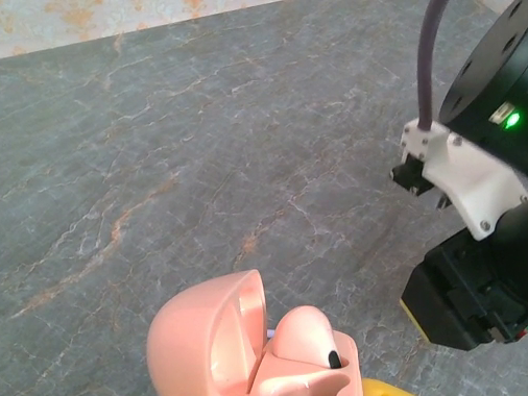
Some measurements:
Prompt: In a copy of this image mirrored top-to-bottom, is the lid to the right or left of the seated pink earbud at (305, 333)?
A: left B: right
Response: A

Prompt: Would a coin placed midway between the lid and the seated pink earbud at (305, 333) be on the left of the seated pink earbud at (305, 333) in the photo?
A: yes B: no
Response: A

